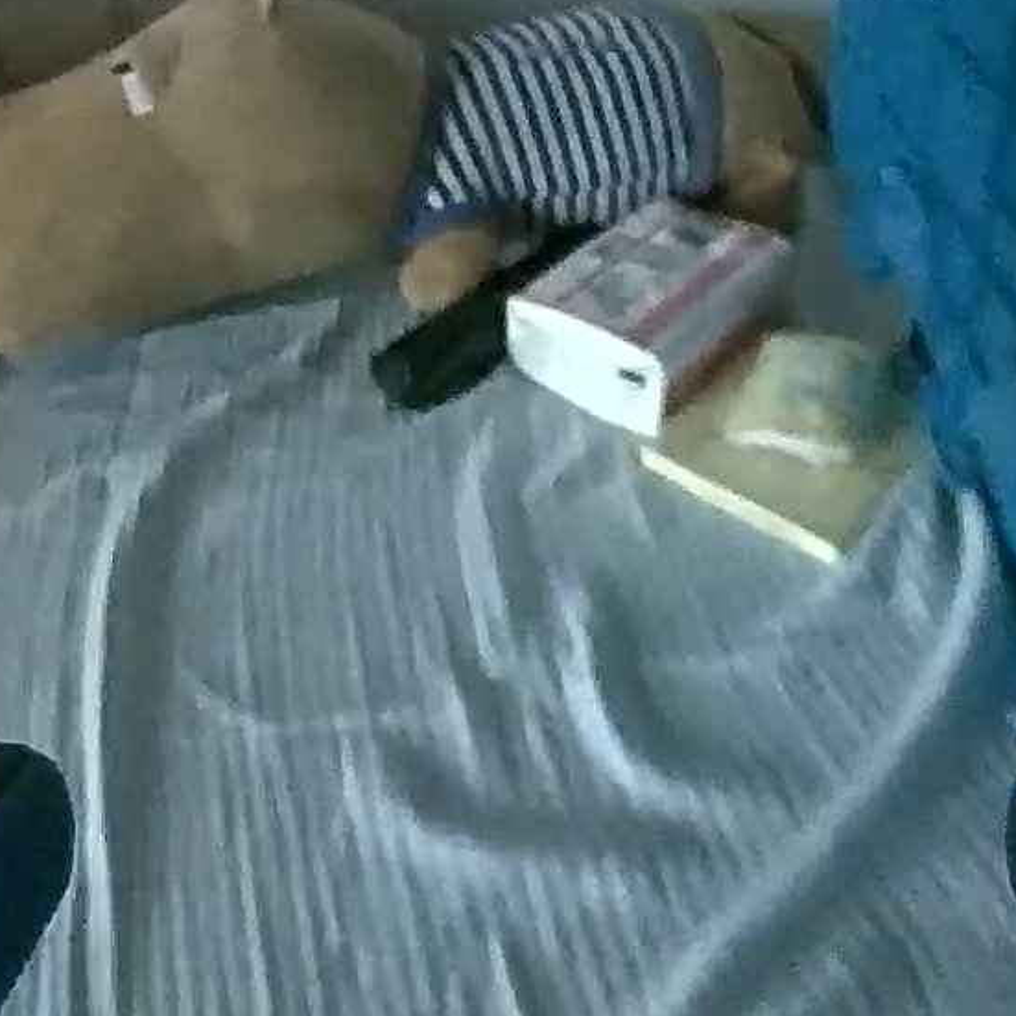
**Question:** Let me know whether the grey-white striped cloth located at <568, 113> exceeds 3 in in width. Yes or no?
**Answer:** Yes

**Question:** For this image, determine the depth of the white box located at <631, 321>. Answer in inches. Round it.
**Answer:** 20 in

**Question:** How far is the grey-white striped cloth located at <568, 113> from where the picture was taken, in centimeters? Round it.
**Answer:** 54 cm

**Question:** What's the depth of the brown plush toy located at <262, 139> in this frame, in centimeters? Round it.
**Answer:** 50 cm

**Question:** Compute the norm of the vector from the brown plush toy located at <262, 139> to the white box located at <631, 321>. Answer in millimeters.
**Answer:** 186 mm

